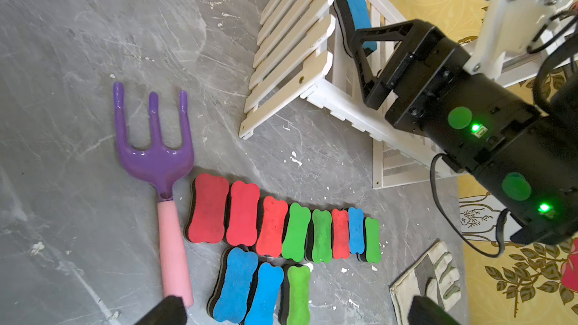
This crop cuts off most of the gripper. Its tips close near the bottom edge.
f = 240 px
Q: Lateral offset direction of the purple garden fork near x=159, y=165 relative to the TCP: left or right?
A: Left.
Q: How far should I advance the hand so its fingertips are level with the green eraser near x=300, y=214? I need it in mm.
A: Looks like 220 mm.
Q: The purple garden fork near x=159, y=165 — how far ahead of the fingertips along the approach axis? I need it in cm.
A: About 17.1 cm.
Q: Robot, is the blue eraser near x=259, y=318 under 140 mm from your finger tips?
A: no
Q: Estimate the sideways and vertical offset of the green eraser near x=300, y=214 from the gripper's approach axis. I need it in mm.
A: Move the gripper 11 mm to the right and 114 mm down.
